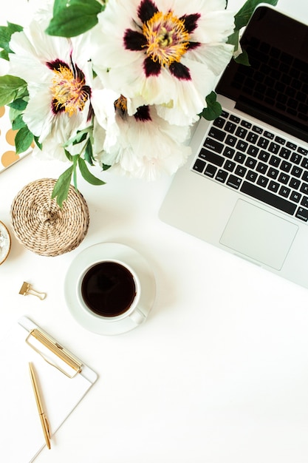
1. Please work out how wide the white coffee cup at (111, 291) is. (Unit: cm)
9.4 centimetres.
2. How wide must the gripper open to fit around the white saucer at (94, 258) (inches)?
5.6 inches.
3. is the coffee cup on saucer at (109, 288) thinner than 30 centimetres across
Yes.
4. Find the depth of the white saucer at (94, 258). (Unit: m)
1.035 metres.
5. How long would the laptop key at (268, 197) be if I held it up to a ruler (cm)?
9.0 centimetres.
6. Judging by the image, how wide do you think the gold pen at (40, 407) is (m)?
0.007 metres.
